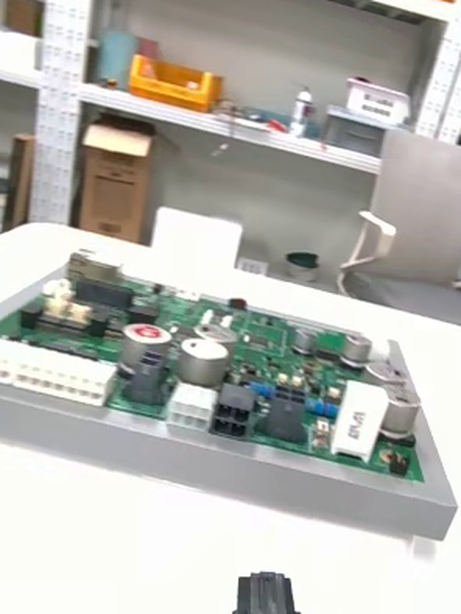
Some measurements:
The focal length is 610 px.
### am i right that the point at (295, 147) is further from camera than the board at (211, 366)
Yes

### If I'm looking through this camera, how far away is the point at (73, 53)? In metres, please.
2.44 metres

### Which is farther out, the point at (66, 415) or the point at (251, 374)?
The point at (251, 374)

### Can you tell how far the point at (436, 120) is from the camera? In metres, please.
2.43 metres

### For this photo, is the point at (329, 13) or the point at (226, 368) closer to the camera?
The point at (226, 368)

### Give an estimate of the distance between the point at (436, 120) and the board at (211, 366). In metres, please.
2.46 metres

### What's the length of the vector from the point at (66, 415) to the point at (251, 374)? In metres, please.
0.09 metres

